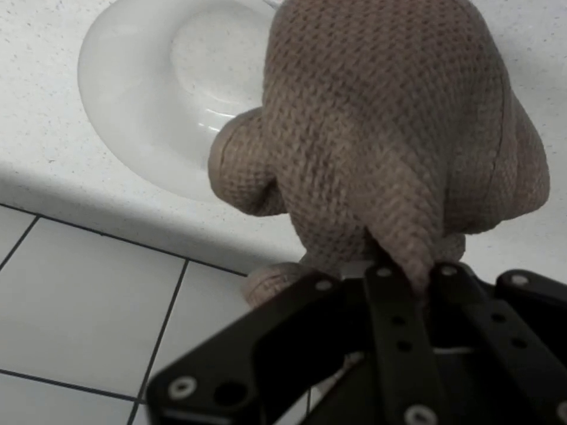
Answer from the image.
depth to pixel <178, 397> = 0.083 metres
pixel <16, 51> z distance from camera = 0.435 metres
distance from camera to pixel <566, 24> = 0.350 metres
depth reading for pixel <45, 126> = 0.496 metres
pixel <159, 103> z distance from camera = 0.418 metres
range to pixel <131, 341> = 0.534 metres
